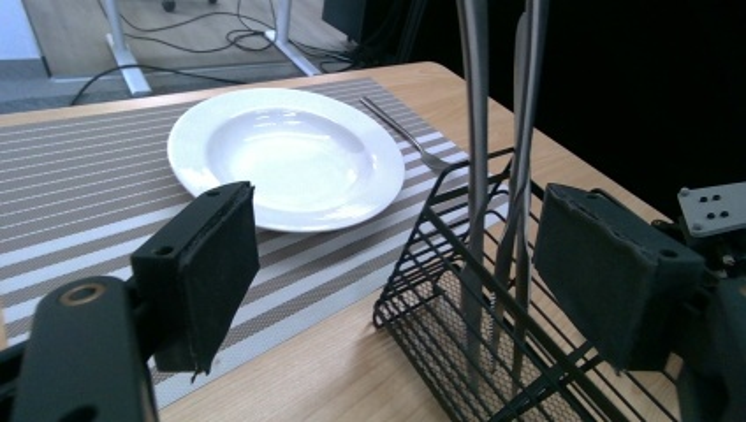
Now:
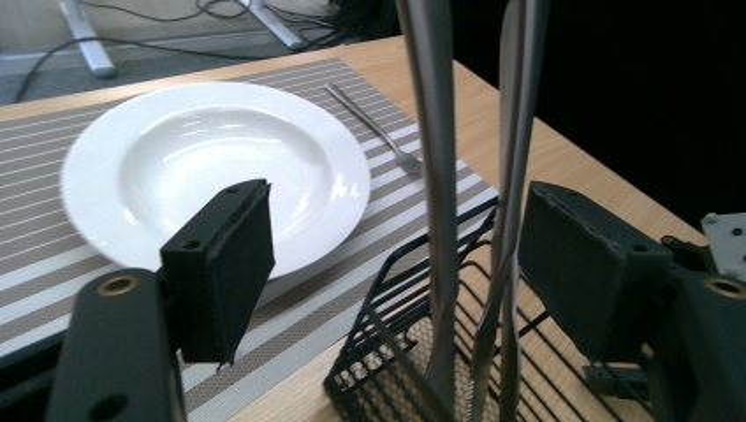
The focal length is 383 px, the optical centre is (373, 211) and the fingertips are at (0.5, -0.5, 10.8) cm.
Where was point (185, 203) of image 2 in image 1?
[254, 179]
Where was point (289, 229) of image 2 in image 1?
[338, 202]
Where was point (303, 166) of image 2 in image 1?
[346, 156]
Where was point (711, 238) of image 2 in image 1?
[684, 207]
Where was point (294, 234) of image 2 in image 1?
[343, 204]
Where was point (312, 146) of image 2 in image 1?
[354, 141]
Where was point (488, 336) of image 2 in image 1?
[504, 265]
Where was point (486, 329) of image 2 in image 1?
[502, 257]
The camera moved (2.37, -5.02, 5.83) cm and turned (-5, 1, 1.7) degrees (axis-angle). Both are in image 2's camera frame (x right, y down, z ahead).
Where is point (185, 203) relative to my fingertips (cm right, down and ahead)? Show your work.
Same point in image 1: (254, 179)
Lens distortion: small
Corrected for the turn = (254, 179) rotated by (5, -1, -1.7) degrees = (244, 148)
Parallax in x = 244 - 185 = 59 px
Pixels from centre = 244 - 373 = -129 px
Depth = (focal length · move right - pixels from centre · move ahead) / parallax = (383 · 2.37 - (-129) · 5.83) / 59 = (907.71 - (-752.07)) / 59 = 1659.78 / 59 = 28.1 cm
Right of the camera = (x - centre x) · depth / focal length = (185 - 373) · 28.1 / 383 = -13.8 cm
Down from the camera = (y - centre y) · depth / focal length = (203 - 211) · 28.1 / 383 = -0.6 cm
From the fingertips = (right, down, depth) - fingertips = (-13.8, -0.6, 28.1) - (0.5, -0.5, 10.8) = (-14.3, -0.1, 17.3) cm
Between the fingers? no
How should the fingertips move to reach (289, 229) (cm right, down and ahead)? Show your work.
Same point in image 1: (338, 202)
Lens distortion: small
Corrected for the turn = (338, 202) rotated by (5, -1, -1.7) degrees = (330, 170)
Parallax in y = 170 - 229 = -59 px
Pixels from centre = 170 - 211 = -41 px
Depth = (focal length · move down - pixels from centre · move ahead) / parallax = (383 · (-5.02) - (-41) · 5.83) / (-59) = (-1922.66 - (-239.03)) / (-59) = -1683.63 / (-59) = 28.5 cm
Right of the camera = (x - centre x) · depth / focal length = (289 - 373) · 28.5 / 383 = -6.3 cm
Down from the camera = (y - centre y) · depth / focal length = (229 - 211) · 28.5 / 383 = 1.3 cm
From the fingertips = (right, down, depth) - fingertips = (-6.3, 1.3, 28.5) - (0.5, -0.5, 10.8) = (-6.8, 1.8, 17.7) cm
Between the fingers? no
